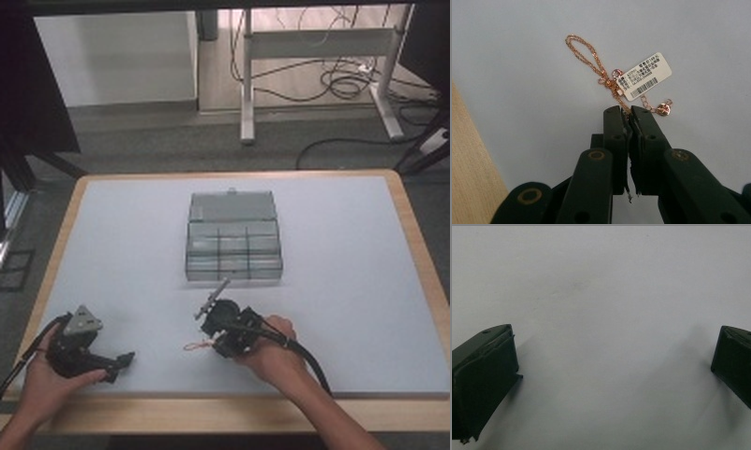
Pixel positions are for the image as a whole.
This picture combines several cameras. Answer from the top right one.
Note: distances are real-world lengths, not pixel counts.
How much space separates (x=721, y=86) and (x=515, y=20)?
12.8 cm

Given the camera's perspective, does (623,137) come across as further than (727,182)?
No

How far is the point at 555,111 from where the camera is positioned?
118 millimetres

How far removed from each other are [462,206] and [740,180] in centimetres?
17.4

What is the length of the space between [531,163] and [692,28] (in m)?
0.122

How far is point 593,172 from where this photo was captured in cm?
6.4

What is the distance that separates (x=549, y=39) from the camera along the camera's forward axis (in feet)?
0.399

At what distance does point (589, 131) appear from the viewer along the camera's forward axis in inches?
4.57

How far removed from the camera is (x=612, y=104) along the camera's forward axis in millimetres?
117

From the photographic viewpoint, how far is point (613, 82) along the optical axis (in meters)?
0.116

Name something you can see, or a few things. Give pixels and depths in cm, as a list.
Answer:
- white paper tag (642,76): 11.5 cm

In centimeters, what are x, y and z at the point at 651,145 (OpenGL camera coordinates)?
(1.9, -1.2, -7.6)

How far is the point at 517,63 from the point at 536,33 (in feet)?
0.069

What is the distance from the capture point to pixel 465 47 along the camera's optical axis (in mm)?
124

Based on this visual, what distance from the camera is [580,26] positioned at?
0.121 metres

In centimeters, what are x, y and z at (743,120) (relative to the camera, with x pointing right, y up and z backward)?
(8.1, -0.5, -11.2)

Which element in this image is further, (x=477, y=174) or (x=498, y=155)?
(x=477, y=174)

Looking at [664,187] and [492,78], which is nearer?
[664,187]
